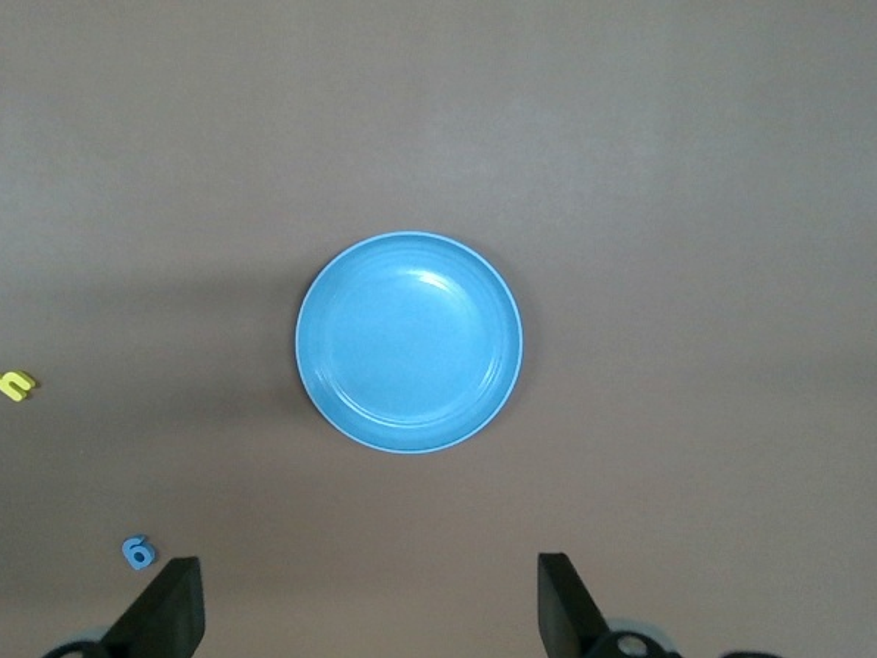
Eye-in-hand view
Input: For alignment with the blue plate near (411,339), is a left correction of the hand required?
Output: No.
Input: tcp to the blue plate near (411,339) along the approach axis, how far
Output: 0.354 m.
